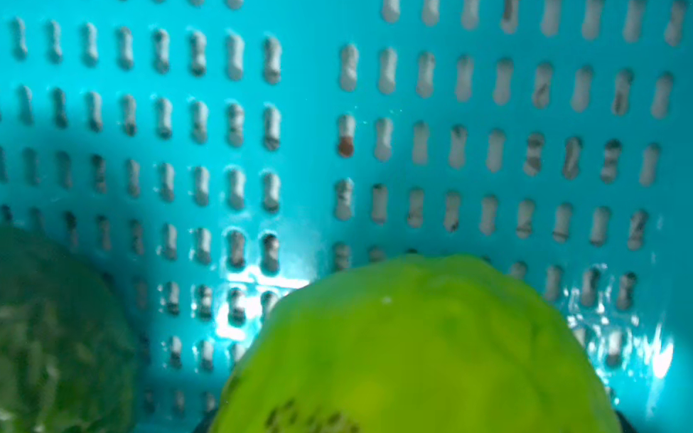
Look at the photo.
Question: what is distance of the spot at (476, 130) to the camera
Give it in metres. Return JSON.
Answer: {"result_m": 0.109}

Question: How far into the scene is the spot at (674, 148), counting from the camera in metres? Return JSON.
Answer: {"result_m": 0.099}

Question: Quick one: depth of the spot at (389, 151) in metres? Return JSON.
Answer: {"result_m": 0.116}

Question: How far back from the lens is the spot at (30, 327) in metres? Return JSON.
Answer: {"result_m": 0.108}

